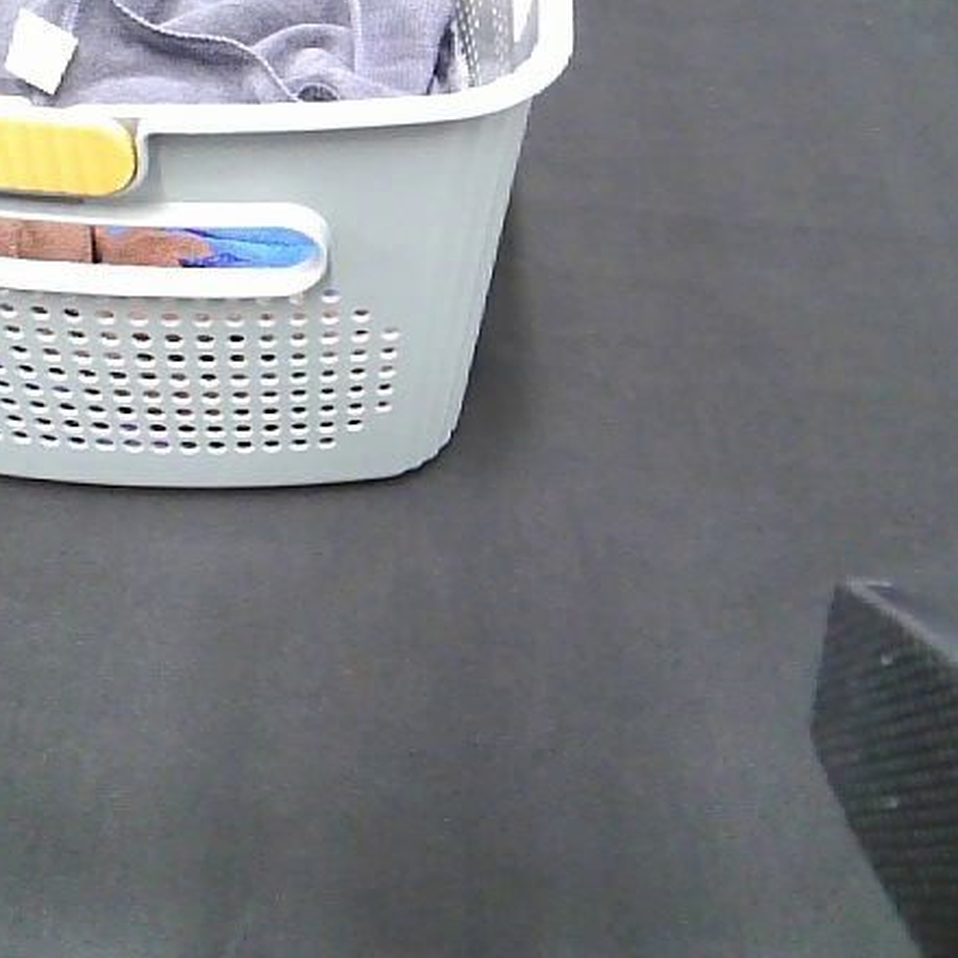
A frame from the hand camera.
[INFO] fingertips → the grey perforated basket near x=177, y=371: 250 mm
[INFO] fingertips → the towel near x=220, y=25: 427 mm
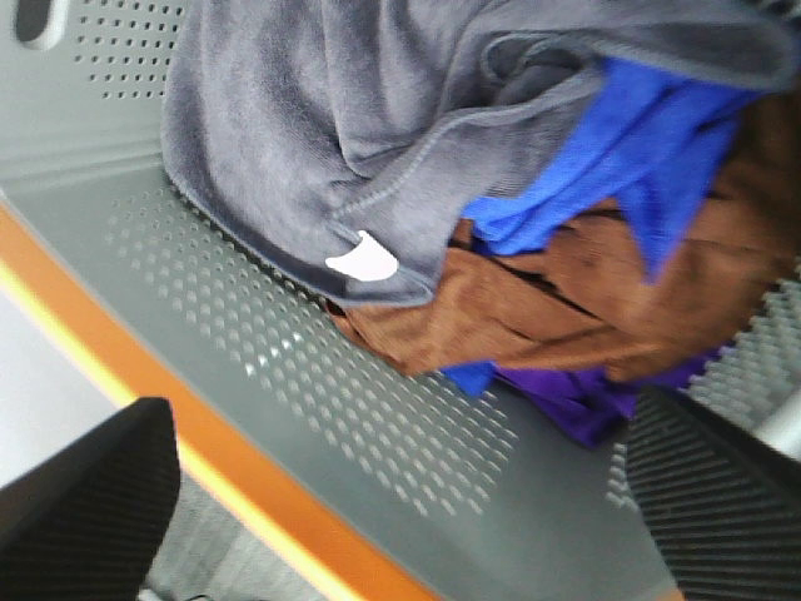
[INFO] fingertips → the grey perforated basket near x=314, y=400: 190 mm
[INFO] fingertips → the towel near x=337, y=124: 228 mm
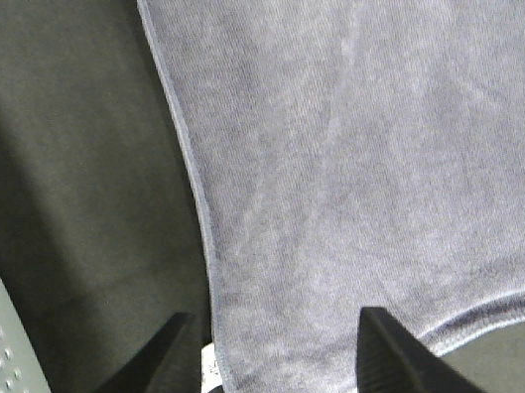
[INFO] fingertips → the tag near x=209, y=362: 157 mm
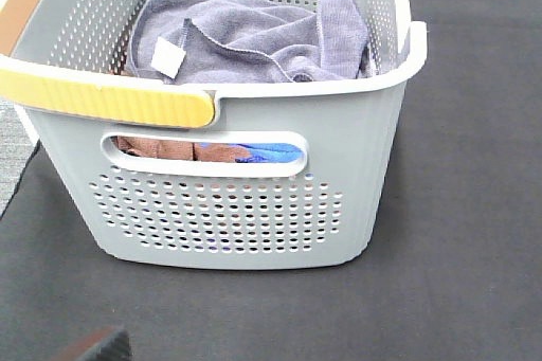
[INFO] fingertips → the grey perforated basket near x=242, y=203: 241 mm
